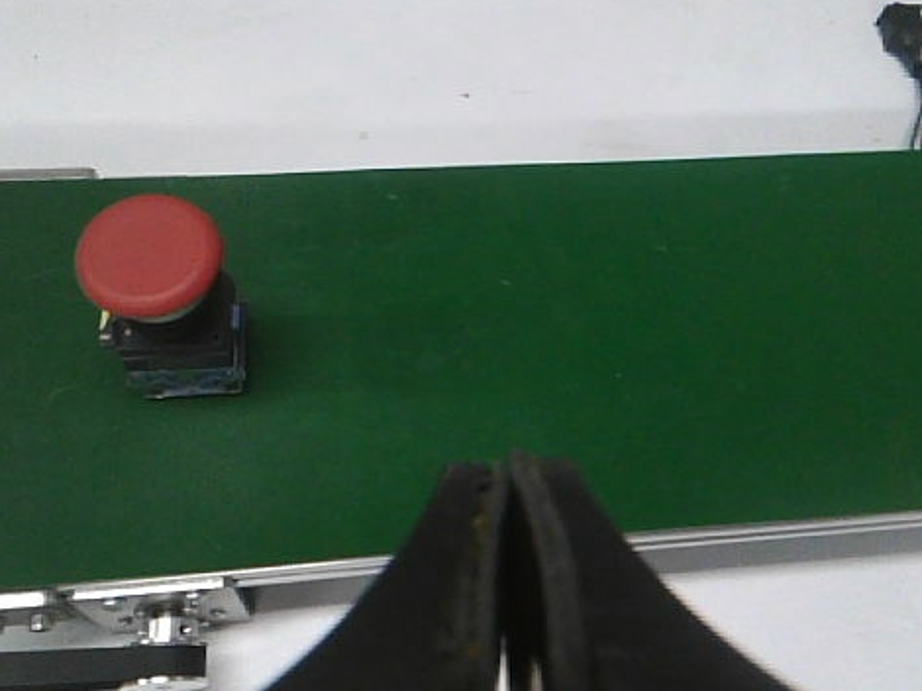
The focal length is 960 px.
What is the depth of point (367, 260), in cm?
35.0
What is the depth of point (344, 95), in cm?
46.6
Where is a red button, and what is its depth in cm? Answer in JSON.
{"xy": [150, 254], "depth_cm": 26.1}
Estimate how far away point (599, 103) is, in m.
0.480
